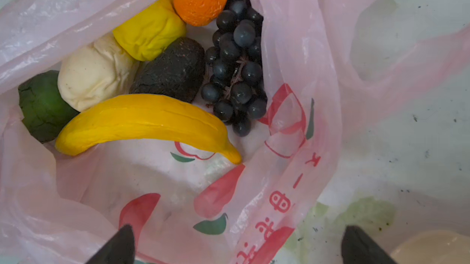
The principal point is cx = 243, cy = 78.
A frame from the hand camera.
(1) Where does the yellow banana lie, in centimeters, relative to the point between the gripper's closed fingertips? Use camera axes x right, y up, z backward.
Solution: [-7.0, 3.4, -9.3]
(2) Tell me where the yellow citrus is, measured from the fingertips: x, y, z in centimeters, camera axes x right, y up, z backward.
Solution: [-8.3, 10.9, -14.1]
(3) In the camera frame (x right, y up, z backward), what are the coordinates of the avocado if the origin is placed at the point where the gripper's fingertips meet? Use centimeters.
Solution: [-5.9, 7.0, -13.1]
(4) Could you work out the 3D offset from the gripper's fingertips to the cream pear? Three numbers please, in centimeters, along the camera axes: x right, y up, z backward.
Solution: [-12.7, 6.7, -13.0]
